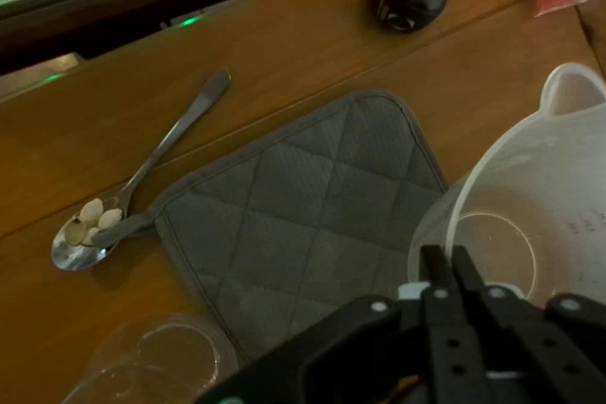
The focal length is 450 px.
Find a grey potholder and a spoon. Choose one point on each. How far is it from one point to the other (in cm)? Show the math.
Grey potholder: pixel (296, 206), depth ≈ 33.2 cm
Spoon: pixel (150, 164), depth ≈ 31.2 cm
Difference in the image plane ≈ 10.3 cm
Depth difference = 33.2 - 31.2 = 2.0 cm
Straight-line distance = √(difference in the image plane² + depth difference²) = √(10.3² + 2.0²) = 10.5 cm
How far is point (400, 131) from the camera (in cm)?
34.6
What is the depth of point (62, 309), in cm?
30.7
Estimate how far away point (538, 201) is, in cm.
23.3
